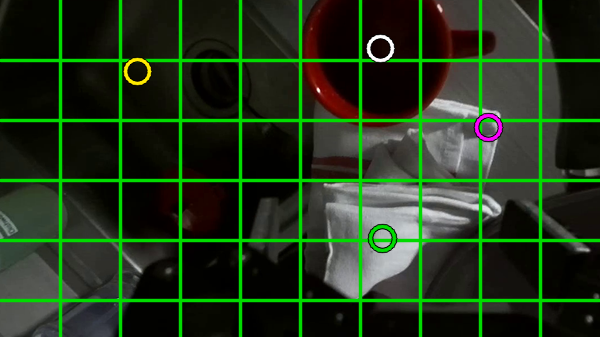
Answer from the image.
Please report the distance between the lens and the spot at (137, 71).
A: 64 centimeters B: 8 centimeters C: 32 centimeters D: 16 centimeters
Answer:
A
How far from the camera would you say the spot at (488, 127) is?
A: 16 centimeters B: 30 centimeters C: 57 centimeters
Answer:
B
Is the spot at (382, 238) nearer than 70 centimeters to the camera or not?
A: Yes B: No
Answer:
A
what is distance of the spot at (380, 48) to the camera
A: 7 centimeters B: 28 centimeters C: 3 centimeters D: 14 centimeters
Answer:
B
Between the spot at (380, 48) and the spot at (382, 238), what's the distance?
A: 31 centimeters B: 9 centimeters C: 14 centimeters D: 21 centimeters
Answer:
C
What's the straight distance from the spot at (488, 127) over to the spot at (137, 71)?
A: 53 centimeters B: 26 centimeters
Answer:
A
